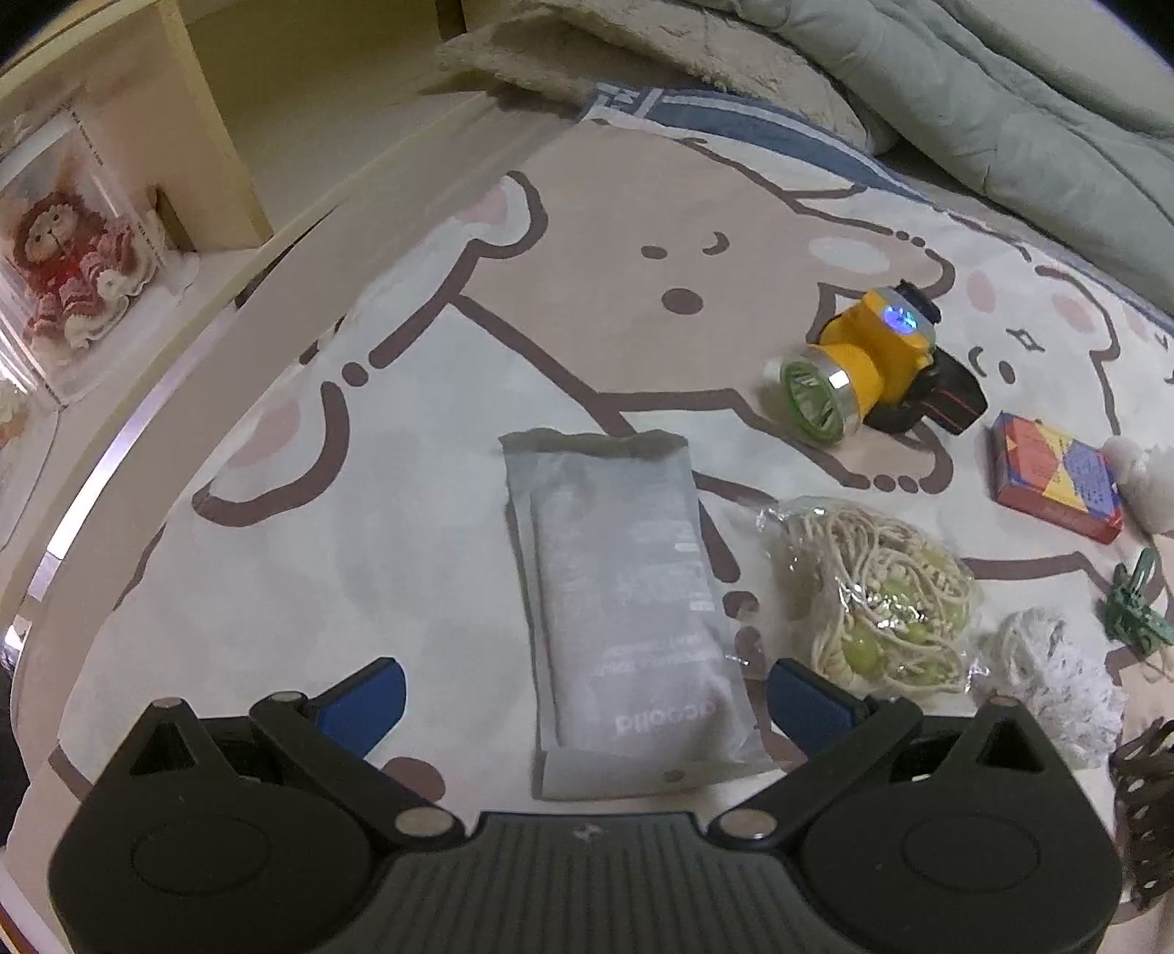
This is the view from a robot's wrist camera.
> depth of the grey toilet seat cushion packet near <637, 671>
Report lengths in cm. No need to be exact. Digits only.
18
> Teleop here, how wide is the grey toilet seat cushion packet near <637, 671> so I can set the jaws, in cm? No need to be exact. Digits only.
7
